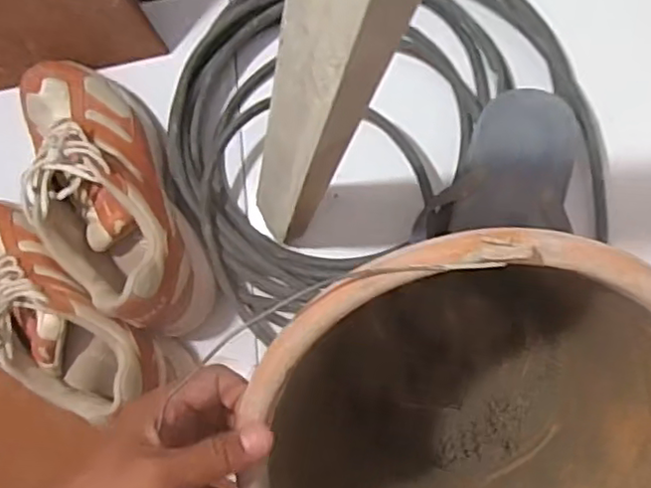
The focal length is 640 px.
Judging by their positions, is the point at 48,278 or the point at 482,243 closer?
the point at 482,243

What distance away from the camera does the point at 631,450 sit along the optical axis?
0.432 metres

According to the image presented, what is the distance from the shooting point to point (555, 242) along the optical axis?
1.089 ft

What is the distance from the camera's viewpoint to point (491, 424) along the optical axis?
0.548m

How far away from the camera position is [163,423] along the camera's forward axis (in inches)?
13.73

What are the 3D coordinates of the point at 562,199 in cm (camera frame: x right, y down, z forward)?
(19.6, -3.5, 54.5)

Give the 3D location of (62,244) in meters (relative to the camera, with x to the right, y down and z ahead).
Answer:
(-0.220, 0.002, 0.527)

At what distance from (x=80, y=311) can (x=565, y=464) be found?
0.406 m

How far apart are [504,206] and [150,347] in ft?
1.062

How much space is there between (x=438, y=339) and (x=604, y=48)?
0.968ft

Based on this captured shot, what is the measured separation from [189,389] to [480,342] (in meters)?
0.282

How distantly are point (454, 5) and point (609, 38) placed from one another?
0.461 ft

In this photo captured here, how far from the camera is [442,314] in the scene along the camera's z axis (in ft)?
1.781

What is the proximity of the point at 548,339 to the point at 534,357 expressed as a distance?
1.9 centimetres

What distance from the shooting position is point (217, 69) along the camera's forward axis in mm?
608

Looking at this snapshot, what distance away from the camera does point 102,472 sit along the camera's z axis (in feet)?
1.056

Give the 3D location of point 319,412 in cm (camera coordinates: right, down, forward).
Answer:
(-0.5, 14.6, 53.4)

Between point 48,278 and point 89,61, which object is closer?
point 48,278

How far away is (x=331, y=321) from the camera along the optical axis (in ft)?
1.129

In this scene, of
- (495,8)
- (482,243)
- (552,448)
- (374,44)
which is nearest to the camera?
(374,44)

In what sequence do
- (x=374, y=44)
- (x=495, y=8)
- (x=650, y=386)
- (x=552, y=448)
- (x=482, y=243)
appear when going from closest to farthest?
(x=374, y=44), (x=482, y=243), (x=650, y=386), (x=552, y=448), (x=495, y=8)

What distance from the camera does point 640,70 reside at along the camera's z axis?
0.580 meters

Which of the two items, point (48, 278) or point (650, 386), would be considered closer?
point (650, 386)
